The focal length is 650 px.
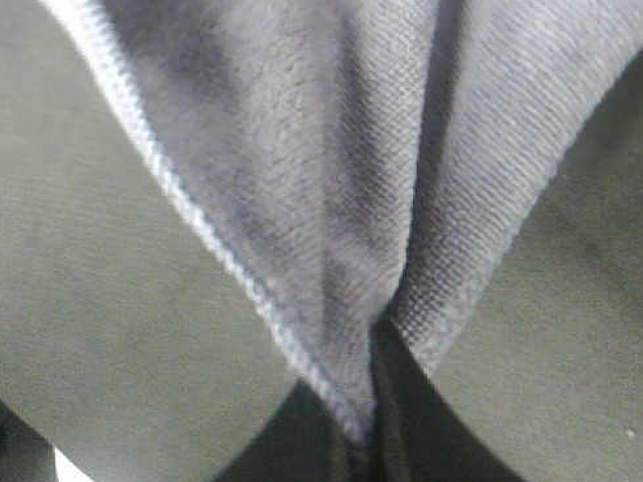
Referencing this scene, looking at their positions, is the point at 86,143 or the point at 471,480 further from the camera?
the point at 86,143

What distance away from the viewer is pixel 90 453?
30.8 cm

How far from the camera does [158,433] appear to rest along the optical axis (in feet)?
0.95

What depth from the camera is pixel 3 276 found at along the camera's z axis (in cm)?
28.5

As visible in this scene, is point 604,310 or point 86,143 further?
point 86,143

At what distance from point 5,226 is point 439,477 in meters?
0.25

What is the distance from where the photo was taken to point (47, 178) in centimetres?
25.7

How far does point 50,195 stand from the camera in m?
0.26

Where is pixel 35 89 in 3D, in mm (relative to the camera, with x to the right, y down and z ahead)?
(-104, -55, 243)

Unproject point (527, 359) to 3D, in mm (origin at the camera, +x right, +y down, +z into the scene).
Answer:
(69, 40, 218)

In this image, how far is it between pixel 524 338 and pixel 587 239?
40 mm

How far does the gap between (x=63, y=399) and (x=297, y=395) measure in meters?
0.24

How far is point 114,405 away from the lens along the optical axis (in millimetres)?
292

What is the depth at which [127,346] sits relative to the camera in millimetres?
276

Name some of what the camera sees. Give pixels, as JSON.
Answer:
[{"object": "towel", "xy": [357, 110]}]

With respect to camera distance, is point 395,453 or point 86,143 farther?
point 86,143

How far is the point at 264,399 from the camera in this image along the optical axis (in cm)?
26.2
